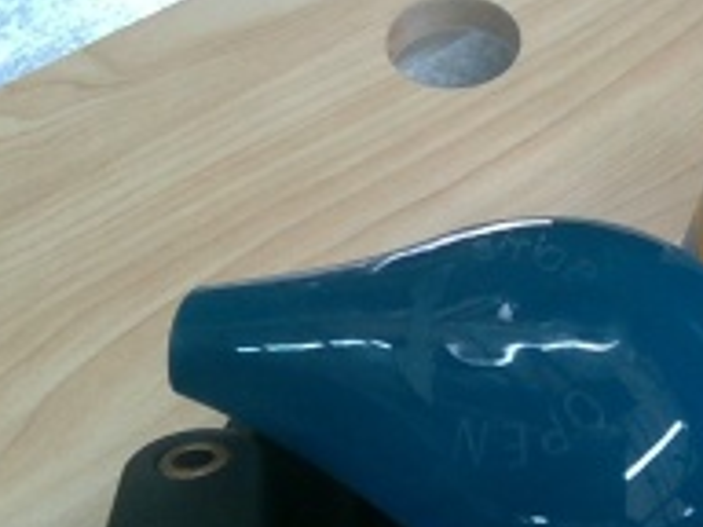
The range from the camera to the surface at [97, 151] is 290 millimeters.
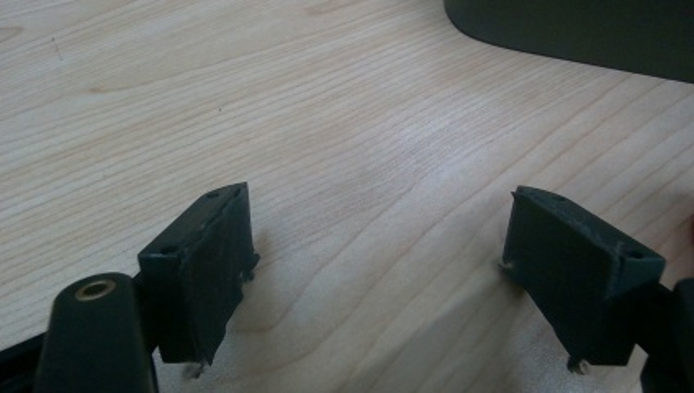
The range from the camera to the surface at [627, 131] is 124 millimeters.
